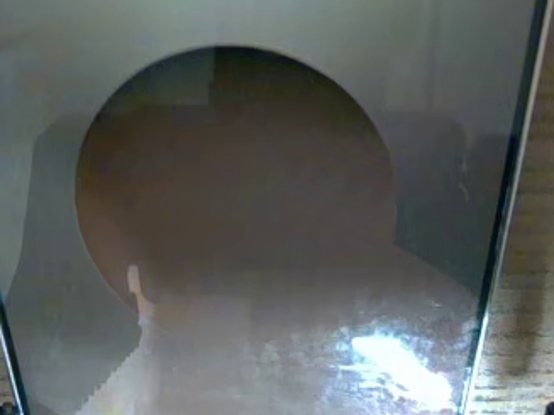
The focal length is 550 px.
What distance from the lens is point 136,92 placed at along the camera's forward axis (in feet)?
0.257

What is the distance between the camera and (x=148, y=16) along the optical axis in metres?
0.075

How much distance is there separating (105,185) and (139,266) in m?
0.014

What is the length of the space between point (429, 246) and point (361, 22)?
0.036m

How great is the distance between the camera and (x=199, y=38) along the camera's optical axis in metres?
0.076

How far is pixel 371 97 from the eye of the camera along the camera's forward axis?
0.079 metres

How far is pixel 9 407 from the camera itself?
9.8 centimetres

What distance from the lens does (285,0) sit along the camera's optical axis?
7.4cm

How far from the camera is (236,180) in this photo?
8.3 centimetres

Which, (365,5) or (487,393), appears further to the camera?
(487,393)

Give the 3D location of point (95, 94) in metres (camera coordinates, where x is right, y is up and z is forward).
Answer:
(-0.025, 0.016, 0.078)

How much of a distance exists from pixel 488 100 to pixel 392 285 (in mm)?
32

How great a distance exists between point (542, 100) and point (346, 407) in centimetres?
6.1

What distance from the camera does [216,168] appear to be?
3.23 inches

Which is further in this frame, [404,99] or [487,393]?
[487,393]

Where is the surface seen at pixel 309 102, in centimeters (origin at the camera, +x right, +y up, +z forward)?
(0.5, 1.5, 7.9)

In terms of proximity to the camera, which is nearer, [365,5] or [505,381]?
[365,5]

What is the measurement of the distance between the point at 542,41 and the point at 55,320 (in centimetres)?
8.7

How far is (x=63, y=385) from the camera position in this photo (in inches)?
3.76

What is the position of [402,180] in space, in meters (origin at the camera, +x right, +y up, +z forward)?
(0.019, 0.004, 0.083)

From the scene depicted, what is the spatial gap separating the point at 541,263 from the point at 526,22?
4.0 centimetres
